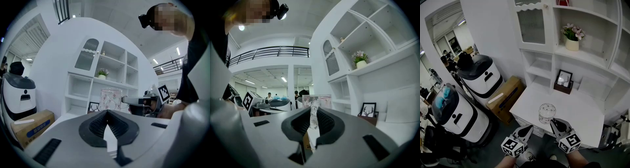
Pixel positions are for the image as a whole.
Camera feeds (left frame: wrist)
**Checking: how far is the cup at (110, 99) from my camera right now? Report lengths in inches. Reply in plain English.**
Looking through the camera, the cup at (110, 99) is about 6.6 inches away.

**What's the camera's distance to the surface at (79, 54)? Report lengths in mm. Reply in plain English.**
The surface at (79, 54) sits 502 millimetres from the camera.

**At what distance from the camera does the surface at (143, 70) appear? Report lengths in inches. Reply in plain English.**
From the viewpoint of this photo, the surface at (143, 70) is 45.3 inches away.

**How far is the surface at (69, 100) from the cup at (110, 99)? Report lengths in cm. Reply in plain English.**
A straight line from the surface at (69, 100) to the cup at (110, 99) would be 64.5 centimetres long.

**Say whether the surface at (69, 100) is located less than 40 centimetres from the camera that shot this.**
No.

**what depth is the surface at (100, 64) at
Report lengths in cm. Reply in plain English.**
Along the camera's viewing axis, the surface at (100, 64) is 79.6 centimetres out.

